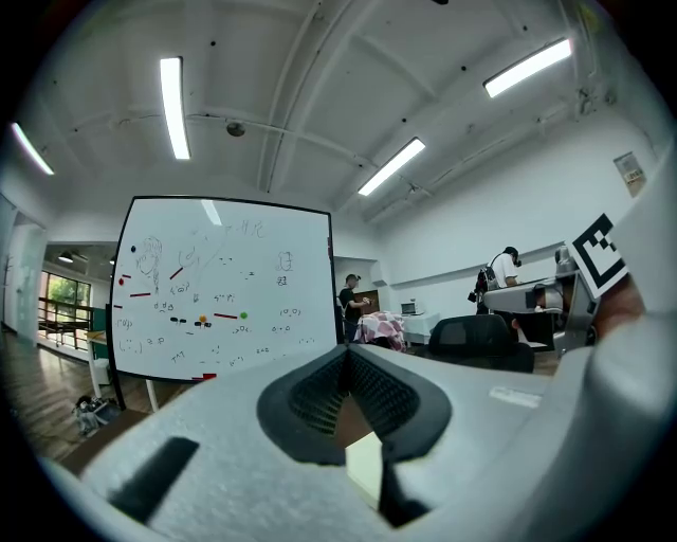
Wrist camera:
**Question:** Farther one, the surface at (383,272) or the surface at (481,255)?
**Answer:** The surface at (383,272).

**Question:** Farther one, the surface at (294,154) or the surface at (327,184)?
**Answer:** The surface at (327,184).

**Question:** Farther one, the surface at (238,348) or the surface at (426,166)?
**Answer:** The surface at (426,166).

